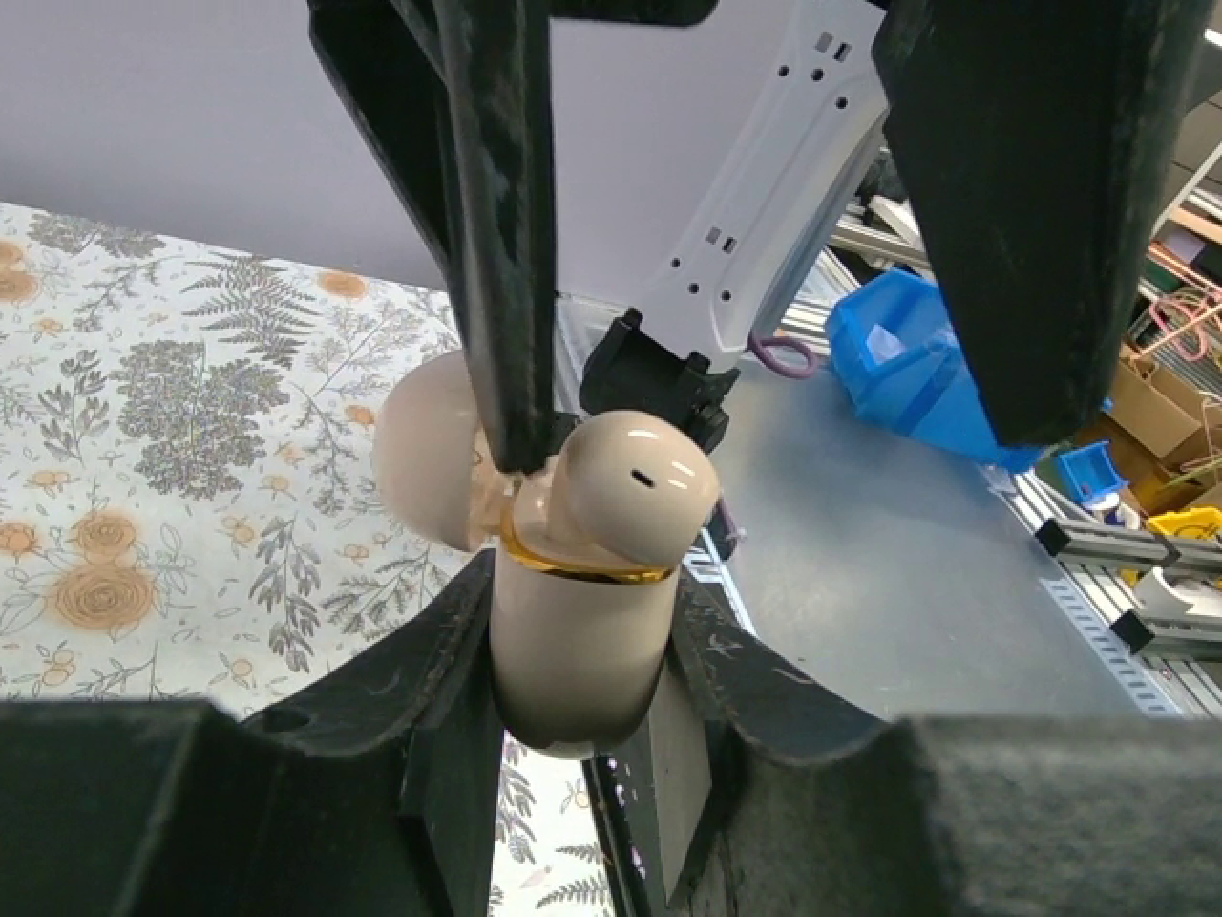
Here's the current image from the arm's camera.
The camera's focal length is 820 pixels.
the lid end-to-end length	0.8 inches
